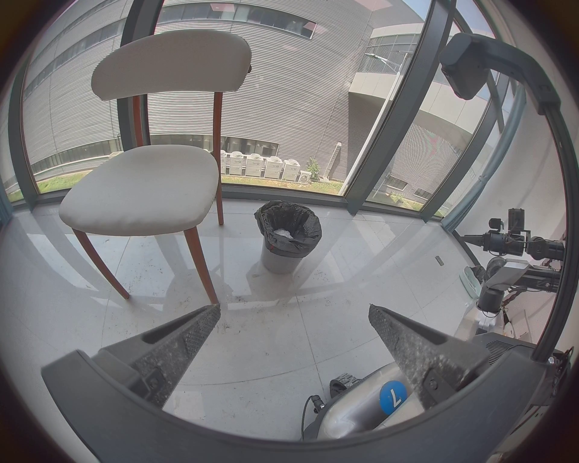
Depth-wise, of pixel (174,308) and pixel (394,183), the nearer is pixel (174,308).
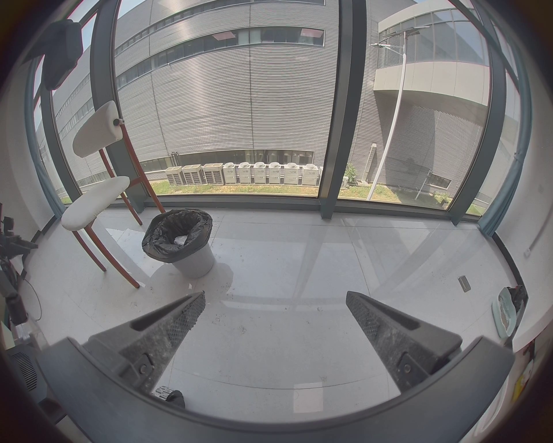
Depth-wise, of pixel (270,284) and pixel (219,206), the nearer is pixel (270,284).
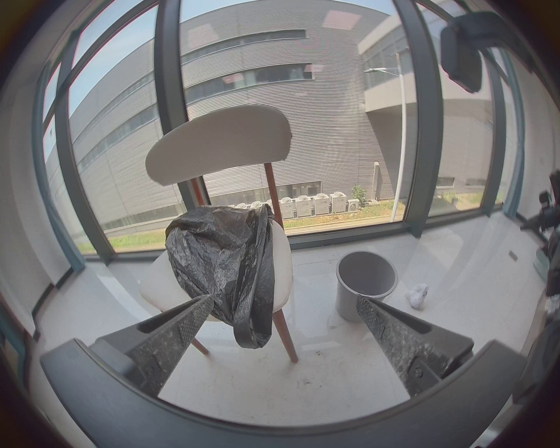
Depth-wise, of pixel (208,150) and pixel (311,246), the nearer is pixel (208,150).
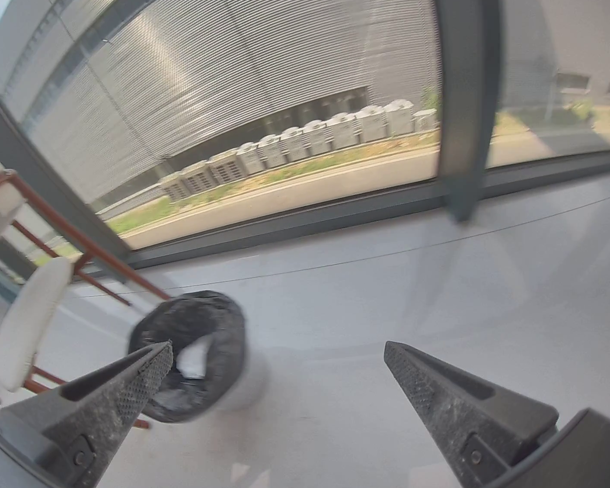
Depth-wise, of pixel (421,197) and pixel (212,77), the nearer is pixel (212,77).
